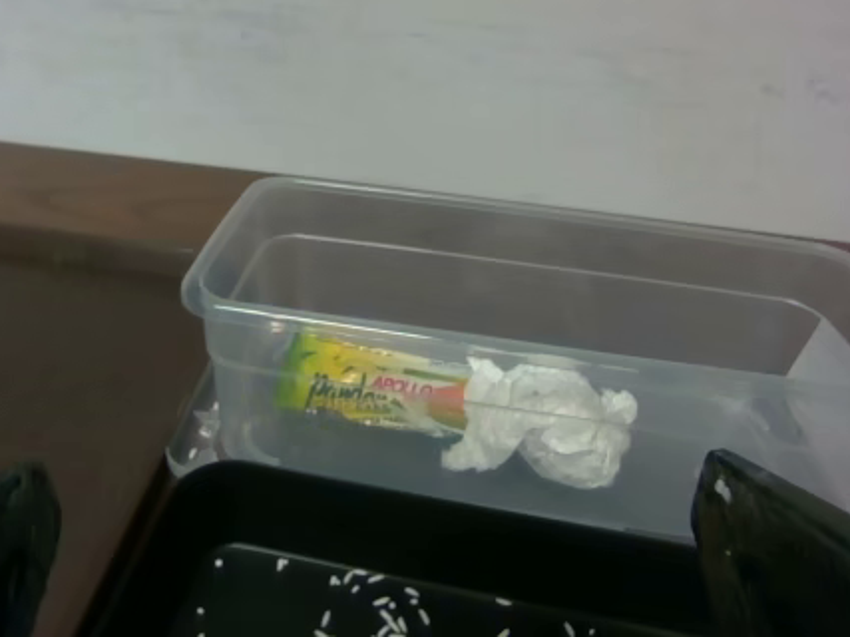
**Question:** What is the distance that the fingertips are from the white tissue at (524, 399)?
**Answer:** About 17.6 centimeters from the white tissue at (524, 399).

